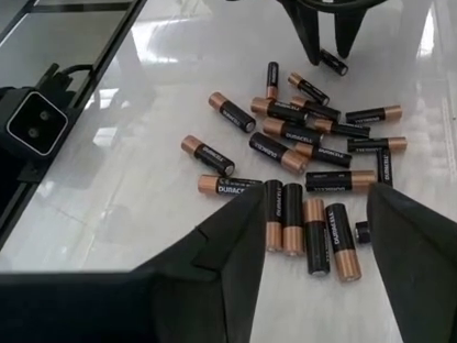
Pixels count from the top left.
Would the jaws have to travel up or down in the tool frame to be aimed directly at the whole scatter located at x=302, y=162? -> Down.
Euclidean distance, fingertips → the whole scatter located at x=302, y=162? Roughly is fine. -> Approximately 0.15 m.
